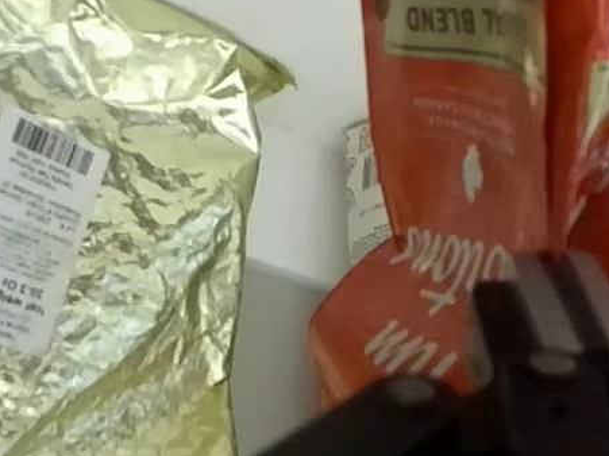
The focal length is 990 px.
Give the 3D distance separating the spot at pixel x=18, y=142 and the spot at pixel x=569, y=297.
about 38.1 cm

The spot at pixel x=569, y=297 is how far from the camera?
about 15.1 cm

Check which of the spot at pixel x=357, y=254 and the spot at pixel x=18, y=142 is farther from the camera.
the spot at pixel x=357, y=254

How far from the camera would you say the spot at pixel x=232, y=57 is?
about 54.6 cm

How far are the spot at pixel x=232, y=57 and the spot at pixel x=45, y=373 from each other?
about 19.5 cm

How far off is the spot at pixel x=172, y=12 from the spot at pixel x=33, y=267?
about 15.1 cm

